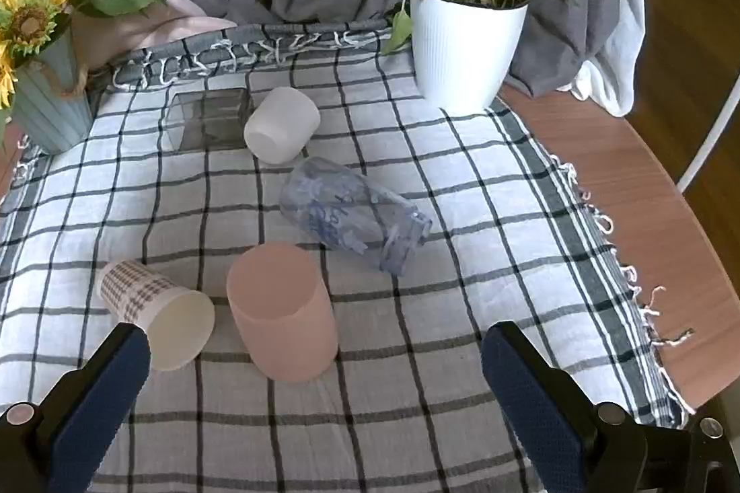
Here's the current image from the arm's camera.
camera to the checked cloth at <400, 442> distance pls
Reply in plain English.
The checked cloth at <400, 442> appears at a camera distance of 27 cm.
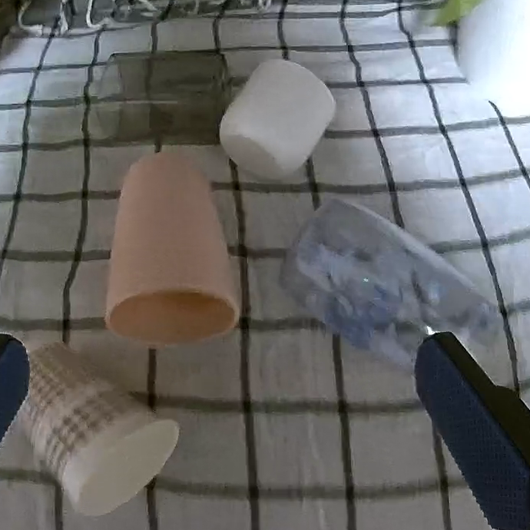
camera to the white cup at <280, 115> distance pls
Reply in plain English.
The white cup at <280, 115> appears at a camera distance of 31 cm.
